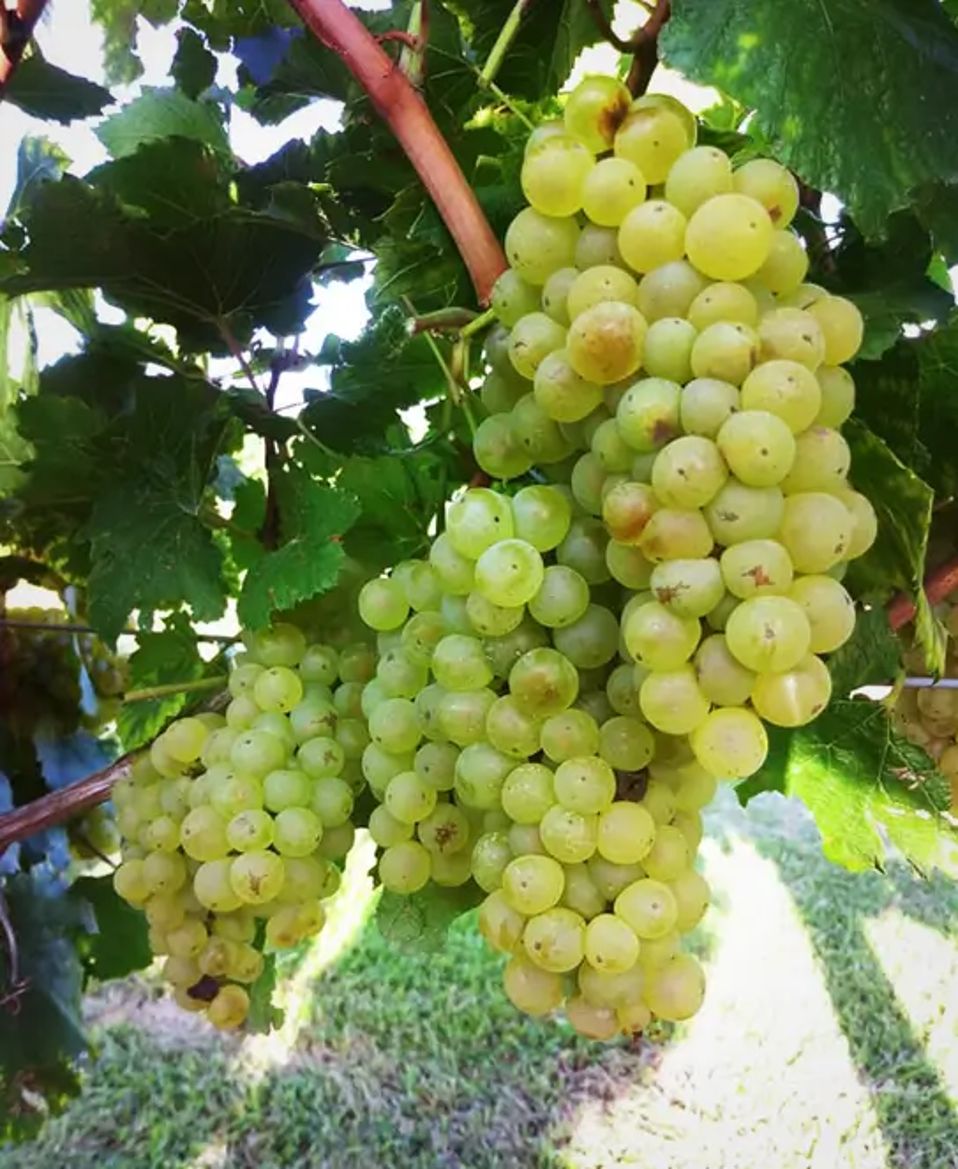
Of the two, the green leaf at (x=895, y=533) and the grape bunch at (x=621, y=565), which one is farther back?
green leaf
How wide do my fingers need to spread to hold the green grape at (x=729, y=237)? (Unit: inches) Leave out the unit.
0.6
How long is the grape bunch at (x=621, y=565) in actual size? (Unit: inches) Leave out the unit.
6.7
